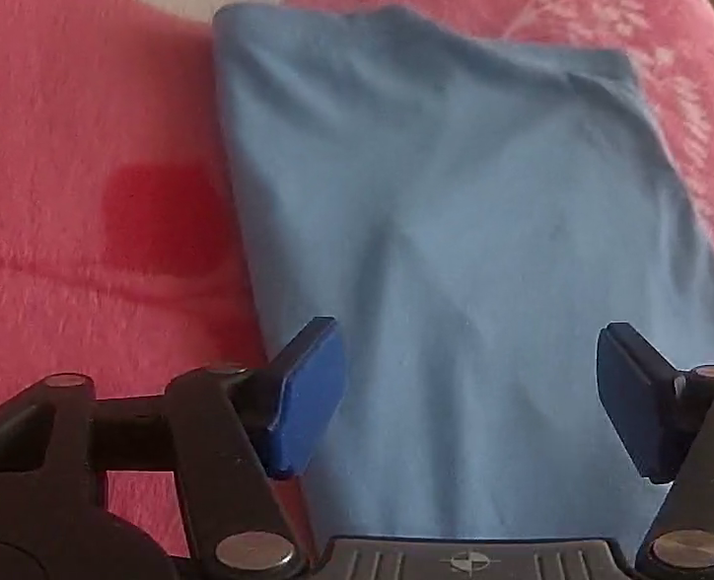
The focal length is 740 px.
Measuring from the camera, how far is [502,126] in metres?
0.308

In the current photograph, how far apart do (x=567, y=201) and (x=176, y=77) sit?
0.545 feet

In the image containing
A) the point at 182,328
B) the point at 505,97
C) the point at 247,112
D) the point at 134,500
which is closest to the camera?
the point at 134,500

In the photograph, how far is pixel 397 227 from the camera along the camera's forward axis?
25.4cm

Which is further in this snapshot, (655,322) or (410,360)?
(655,322)

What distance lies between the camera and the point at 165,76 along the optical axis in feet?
0.861

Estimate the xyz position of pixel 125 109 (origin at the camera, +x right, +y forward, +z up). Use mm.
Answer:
(-83, 247, 60)

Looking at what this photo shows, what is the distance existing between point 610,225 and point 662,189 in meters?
0.049

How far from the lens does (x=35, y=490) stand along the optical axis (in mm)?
74

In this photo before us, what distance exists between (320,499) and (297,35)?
178 millimetres

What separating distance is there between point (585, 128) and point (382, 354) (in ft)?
0.559

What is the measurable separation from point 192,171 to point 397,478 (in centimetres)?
12.2

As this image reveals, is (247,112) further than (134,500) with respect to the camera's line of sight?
Yes

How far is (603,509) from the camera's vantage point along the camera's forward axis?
0.757 ft

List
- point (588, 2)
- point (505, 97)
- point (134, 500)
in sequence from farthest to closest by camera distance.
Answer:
point (588, 2)
point (505, 97)
point (134, 500)

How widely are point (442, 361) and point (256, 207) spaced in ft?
0.254

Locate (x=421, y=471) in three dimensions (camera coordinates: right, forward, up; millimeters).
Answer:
(18, 217, -54)

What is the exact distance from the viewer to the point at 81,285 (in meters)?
0.210

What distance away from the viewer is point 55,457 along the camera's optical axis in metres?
0.082

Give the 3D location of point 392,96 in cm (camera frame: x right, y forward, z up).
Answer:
(1.3, 29.0, 7.8)

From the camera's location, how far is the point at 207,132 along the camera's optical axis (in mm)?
259

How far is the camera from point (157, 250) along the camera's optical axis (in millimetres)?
228
